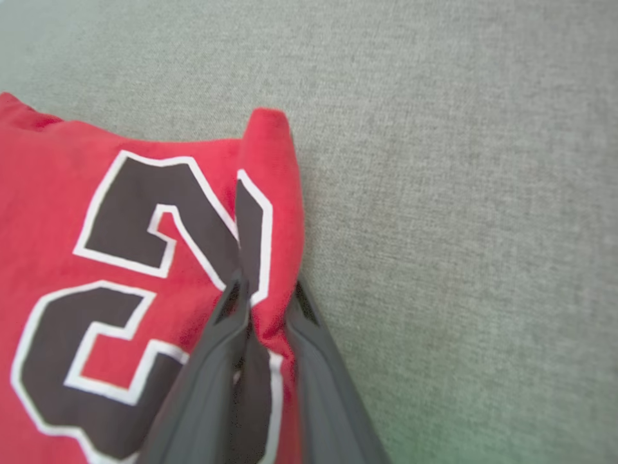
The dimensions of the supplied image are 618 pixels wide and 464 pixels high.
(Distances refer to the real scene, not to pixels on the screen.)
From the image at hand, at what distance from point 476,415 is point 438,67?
117 millimetres

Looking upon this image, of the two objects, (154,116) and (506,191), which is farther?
(154,116)

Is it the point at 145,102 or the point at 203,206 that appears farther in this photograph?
the point at 145,102

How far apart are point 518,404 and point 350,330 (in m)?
0.043

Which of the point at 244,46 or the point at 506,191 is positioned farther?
the point at 244,46

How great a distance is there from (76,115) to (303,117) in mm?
126

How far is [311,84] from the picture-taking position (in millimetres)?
132

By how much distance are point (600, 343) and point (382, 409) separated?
0.056 m

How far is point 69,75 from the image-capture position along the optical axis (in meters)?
0.173

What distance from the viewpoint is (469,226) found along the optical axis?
0.098 meters

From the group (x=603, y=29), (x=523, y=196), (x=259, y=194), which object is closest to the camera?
(x=259, y=194)

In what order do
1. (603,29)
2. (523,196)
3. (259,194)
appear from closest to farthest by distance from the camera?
(259,194) < (523,196) < (603,29)

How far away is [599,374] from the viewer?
80mm

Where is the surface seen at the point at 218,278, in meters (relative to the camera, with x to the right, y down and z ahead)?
(-0.027, 0.014, 0.091)

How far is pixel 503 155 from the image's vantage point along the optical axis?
0.345 feet

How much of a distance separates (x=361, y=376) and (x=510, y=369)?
37 millimetres

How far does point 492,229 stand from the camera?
9.6 cm

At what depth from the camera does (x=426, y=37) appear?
0.135m

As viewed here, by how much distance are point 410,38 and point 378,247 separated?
0.314 feet

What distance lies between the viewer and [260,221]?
78 millimetres

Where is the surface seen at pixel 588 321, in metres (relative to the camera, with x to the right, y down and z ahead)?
(0.069, 0.022, 0.084)

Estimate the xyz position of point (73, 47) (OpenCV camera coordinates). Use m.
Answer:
(-0.159, -0.126, 0.190)

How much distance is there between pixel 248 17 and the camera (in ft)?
0.542
